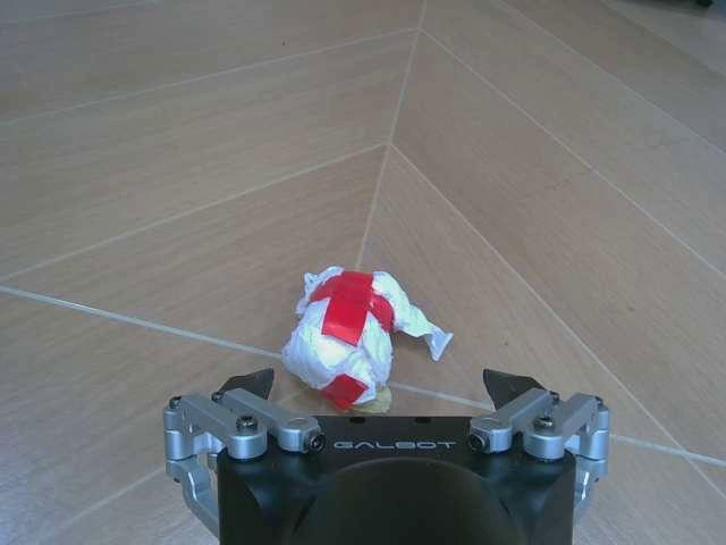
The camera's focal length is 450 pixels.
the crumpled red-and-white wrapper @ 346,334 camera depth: 187 millimeters
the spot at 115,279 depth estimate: 260 millimeters
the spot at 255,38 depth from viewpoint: 423 millimeters
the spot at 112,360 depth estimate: 233 millimeters
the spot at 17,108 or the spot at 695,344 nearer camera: the spot at 695,344
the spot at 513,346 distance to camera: 267 millimeters
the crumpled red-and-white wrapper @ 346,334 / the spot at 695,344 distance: 245 millimeters
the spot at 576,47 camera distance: 492 millimeters
